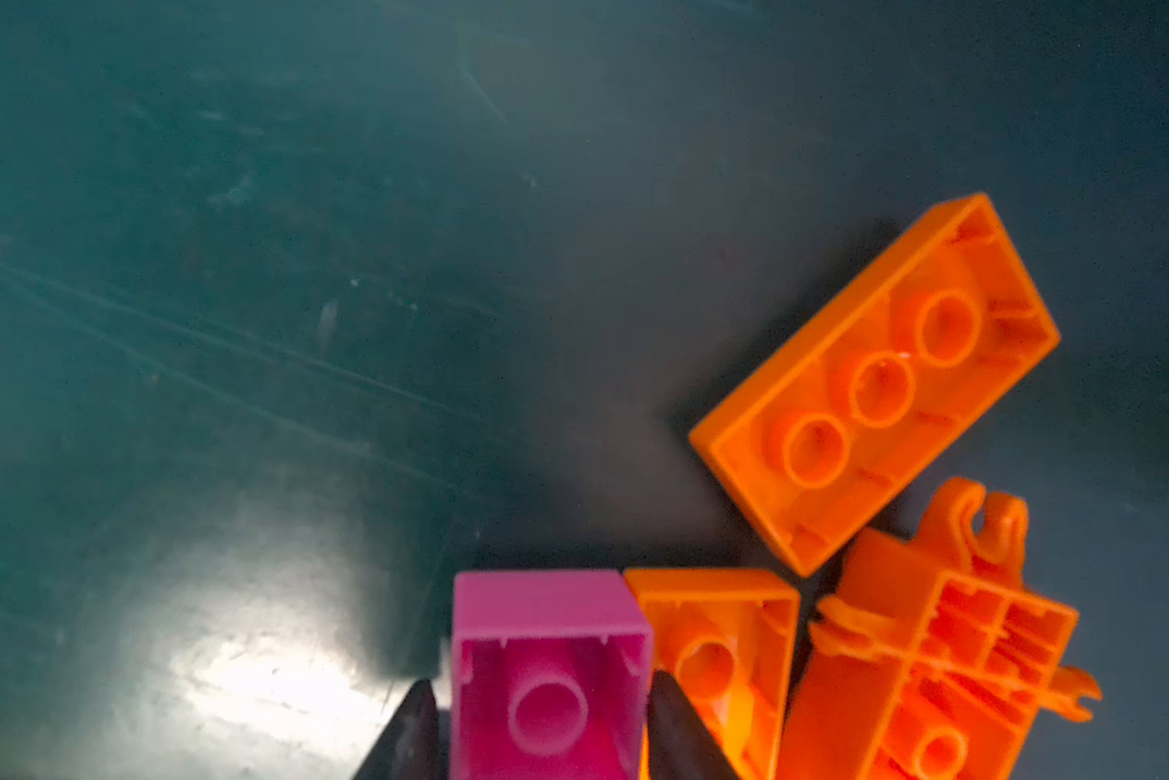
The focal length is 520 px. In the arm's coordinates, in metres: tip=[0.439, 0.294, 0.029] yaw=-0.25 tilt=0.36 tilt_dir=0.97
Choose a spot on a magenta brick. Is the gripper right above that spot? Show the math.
Magenta brick: at (551, 632)
Spot straight below the gripper: (525, 707)
Offset right in the picture ≈ 0.002 m
Offset up in the picture ≈ 0.019 m
Picture right, in the arm's axes = (cos(yaw), sin(yaw)) = (cos(-0.25), sin(-0.25)) = (0.969, -0.247)
Picture up, in the arm's axes = (-sin(yaw), cos(yaw)) = (0.247, 0.969)
Move = offset right × picture right + offset up × picture up = 0.002 × (0.969, -0.247) + 0.019 × (0.247, 0.969) = (0.007, 0.018) m
New position = tip + move = (0.439, 0.294) + (0.007, 0.018) = (0.446, 0.312) m
Distance to move = √(0.007² + 0.018²) = 0.019 m
Lined up (within 0.02 m)? 0.019 < 0.02, so yes
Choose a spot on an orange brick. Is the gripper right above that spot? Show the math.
Orange brick: at (828, 431)
Spot straight below the gripper: (525, 707)
Offset right in the picture ≈ 0.056 m
Offset up in the picture ≈ 0.047 m
Picture right, in the arm's axes = (cos(yaw), sin(yaw)) = (cos(-0.25), sin(-0.25)) = (0.969, -0.247)
Picture up, in the arm's axes = (-sin(yaw), cos(yaw)) = (0.247, 0.969)
Move = offset right × picture right + offset up × picture up = 0.056 × (0.969, -0.247) + 0.047 × (0.247, 0.969) = (0.066, 0.032) m
New position = tip + move = (0.439, 0.294) + (0.066, 0.032) = (0.505, 0.326) m
Distance to move = √(0.066² + 0.032²) = 0.073 m
Lined up (within 0.02 m)? 0.073 ≥ 0.02, so no
